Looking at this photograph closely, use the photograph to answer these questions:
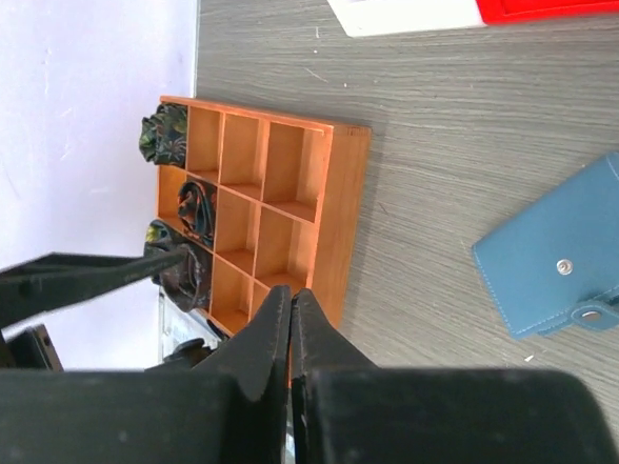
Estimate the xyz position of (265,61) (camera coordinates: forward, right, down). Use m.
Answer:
(0.512, -0.049, -0.190)

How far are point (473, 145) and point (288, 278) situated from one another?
9.55 inches

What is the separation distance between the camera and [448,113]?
34.9 cm

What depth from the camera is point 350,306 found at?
0.448 metres

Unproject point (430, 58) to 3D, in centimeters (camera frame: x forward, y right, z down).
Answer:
(35.6, 9.3, -13.4)

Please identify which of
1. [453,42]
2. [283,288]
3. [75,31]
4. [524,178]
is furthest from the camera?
[75,31]

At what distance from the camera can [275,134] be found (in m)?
0.445

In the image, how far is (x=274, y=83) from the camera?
505 mm

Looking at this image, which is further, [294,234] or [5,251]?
[5,251]

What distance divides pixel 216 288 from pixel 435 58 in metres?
0.356

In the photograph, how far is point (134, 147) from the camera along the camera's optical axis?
2.283 feet

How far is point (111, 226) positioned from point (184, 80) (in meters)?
0.254

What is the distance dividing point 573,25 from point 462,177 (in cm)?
11.6

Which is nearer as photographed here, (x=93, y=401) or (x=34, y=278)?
(x=93, y=401)

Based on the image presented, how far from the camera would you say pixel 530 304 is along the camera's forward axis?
11.16 inches

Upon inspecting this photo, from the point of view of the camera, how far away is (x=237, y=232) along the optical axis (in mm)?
550

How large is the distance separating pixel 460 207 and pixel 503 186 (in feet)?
0.121

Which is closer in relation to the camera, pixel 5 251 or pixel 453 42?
pixel 453 42

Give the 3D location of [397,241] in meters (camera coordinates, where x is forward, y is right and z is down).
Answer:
(0.398, 0.076, 0.008)

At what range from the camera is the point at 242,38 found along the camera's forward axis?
1.771 ft

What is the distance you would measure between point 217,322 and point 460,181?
1.121ft

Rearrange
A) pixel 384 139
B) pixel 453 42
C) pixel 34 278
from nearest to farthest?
1. pixel 34 278
2. pixel 453 42
3. pixel 384 139

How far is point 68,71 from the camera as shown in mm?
607
